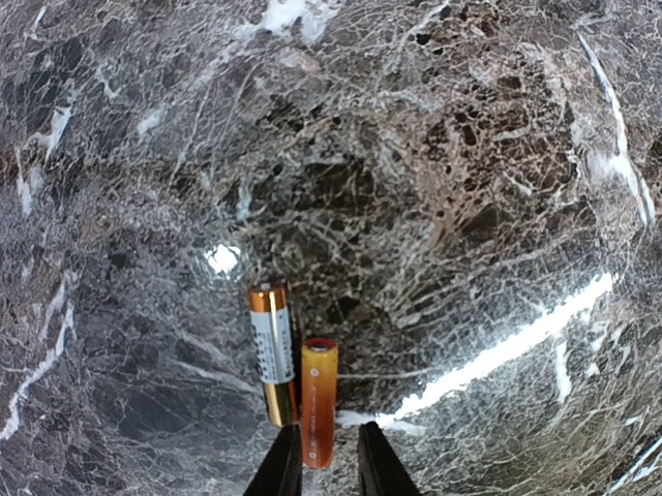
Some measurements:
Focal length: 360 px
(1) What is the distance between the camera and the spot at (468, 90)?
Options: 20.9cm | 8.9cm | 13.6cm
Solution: 8.9cm
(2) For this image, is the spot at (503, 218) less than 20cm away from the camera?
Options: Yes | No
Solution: Yes
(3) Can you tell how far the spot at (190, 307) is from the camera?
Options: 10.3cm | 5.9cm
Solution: 10.3cm
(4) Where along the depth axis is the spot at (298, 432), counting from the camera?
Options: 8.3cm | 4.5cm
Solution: 8.3cm
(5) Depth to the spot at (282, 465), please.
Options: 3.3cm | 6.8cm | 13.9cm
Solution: 6.8cm
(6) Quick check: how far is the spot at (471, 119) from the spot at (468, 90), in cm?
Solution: 0.9cm.
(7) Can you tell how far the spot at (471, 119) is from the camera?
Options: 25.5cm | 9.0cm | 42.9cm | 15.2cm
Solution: 9.0cm
